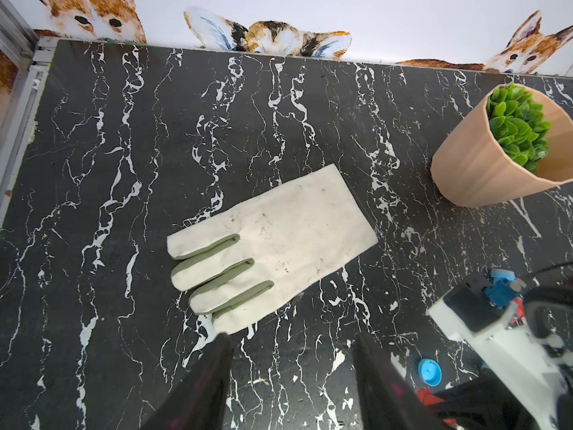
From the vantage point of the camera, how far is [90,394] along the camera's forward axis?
0.838 feet

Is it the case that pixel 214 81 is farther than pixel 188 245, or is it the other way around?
pixel 214 81

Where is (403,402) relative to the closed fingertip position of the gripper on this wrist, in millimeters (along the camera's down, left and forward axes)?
(-3, -27, -34)

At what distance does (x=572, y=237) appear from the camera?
0.387 meters

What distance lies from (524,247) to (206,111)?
541 millimetres

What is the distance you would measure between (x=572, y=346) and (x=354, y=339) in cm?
32.5

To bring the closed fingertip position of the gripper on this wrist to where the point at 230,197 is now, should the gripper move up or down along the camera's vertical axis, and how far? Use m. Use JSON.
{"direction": "up", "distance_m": 0.071}

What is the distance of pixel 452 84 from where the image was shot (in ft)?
1.534

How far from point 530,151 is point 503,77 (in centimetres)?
33.8

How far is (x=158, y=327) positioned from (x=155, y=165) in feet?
0.640

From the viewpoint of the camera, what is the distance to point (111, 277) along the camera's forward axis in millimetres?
290

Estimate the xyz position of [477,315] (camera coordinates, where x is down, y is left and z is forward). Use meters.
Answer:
(0.071, -0.144, 0.177)

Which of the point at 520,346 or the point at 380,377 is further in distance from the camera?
the point at 520,346

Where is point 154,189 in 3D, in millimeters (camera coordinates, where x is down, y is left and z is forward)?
(-32, 176, 328)

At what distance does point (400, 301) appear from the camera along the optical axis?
12.63 inches

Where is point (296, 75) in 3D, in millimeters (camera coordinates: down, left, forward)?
(-232, -19, 422)

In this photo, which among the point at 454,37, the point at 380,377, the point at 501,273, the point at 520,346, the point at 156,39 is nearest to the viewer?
the point at 380,377

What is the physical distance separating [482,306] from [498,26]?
1.769 ft

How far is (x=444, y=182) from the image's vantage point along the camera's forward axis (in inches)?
14.09

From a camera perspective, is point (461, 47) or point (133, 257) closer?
point (133, 257)

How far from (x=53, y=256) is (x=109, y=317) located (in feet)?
0.316

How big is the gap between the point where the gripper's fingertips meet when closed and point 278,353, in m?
0.216

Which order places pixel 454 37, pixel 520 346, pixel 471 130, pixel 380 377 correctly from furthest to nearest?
pixel 454 37, pixel 471 130, pixel 520 346, pixel 380 377

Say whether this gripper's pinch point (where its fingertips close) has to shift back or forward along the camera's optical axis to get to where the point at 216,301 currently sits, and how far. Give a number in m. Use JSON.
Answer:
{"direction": "forward", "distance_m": 0.183}

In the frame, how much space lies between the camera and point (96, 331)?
0.893ft

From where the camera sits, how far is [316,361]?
287 mm

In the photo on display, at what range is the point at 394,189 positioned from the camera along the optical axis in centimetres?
37.4
